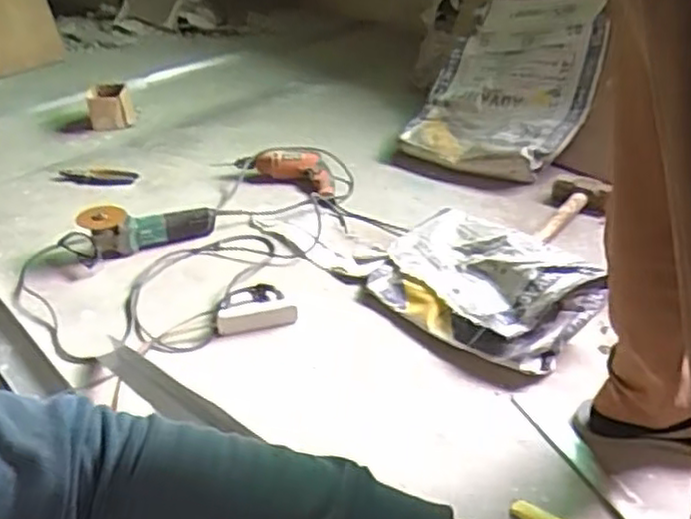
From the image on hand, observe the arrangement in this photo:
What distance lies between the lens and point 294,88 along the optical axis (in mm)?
2437

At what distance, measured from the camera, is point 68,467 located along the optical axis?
306mm

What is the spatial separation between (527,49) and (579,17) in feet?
0.495

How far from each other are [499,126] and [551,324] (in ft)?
2.723

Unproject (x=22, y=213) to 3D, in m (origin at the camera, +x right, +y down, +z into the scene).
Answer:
(-0.783, -0.113, 1.726)

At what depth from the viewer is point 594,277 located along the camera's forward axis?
119.4cm

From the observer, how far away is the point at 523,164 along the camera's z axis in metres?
1.682

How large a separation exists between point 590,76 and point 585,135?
147mm

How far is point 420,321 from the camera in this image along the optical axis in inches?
49.67

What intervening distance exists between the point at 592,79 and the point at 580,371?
0.922 m

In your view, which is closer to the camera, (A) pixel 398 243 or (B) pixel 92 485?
(B) pixel 92 485

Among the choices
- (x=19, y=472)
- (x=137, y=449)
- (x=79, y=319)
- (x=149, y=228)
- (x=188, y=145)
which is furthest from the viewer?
(x=188, y=145)

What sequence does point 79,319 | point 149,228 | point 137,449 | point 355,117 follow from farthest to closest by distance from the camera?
point 355,117 → point 149,228 → point 79,319 → point 137,449

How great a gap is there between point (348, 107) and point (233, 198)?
66.1 cm

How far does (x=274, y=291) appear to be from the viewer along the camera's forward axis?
1.357 meters

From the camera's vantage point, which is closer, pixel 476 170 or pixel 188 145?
pixel 476 170

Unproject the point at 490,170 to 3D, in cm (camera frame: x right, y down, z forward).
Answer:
(35.2, -21.6, 172.3)

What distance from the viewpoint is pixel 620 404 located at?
39.42 inches

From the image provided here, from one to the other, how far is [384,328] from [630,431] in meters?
0.447

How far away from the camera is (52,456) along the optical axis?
303mm

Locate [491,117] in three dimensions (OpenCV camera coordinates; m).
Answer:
(0.390, -0.379, 1.896)

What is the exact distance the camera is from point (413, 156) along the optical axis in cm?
182.8

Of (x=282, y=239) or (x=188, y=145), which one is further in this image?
(x=188, y=145)
